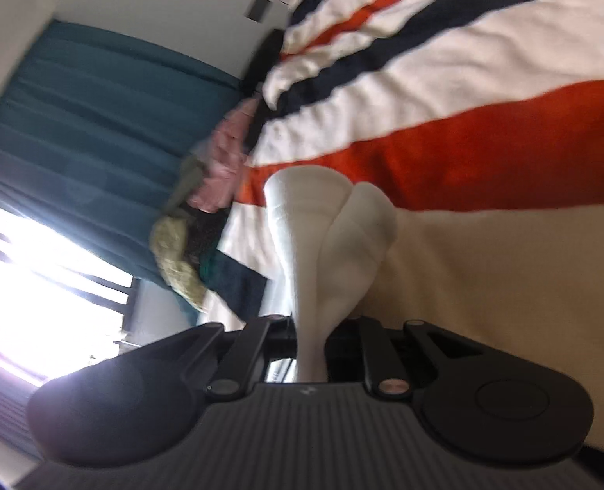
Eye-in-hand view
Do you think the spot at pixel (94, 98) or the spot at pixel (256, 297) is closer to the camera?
the spot at pixel (256, 297)
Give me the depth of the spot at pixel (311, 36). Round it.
approx. 0.6 m
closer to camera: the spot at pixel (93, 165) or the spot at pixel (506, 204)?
the spot at pixel (506, 204)
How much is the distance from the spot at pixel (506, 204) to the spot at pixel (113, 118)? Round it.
approx. 2.0 m
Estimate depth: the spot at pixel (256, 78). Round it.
approx. 1.5 m
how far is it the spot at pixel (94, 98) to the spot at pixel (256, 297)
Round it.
approx. 1.8 m
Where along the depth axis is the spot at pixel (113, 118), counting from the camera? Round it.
approx. 1.4 m
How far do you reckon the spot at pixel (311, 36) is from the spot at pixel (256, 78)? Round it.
approx. 1.1 m
